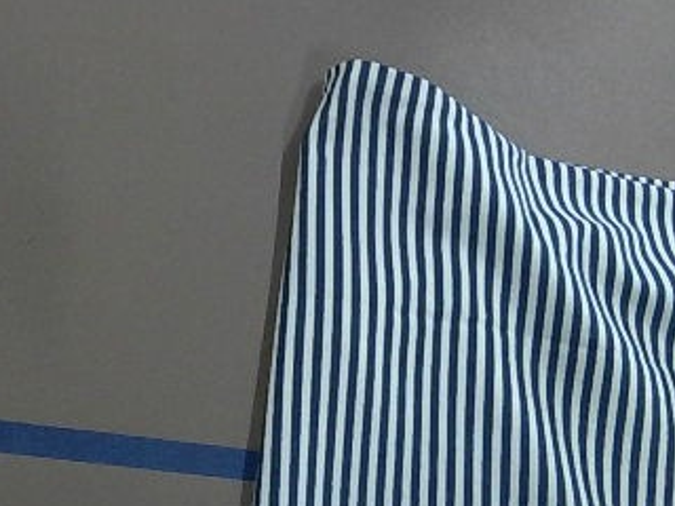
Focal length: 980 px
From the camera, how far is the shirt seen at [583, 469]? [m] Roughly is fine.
0.35m, roughly.

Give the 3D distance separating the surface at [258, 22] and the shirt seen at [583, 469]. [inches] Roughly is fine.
Estimated: 8in.

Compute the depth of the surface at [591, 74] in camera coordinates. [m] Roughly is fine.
I'd estimate 0.40m.

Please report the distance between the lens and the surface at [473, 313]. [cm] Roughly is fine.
It's roughly 35cm from the lens.

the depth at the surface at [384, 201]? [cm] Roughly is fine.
36cm from the camera.

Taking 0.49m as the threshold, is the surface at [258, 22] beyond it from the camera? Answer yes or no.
no

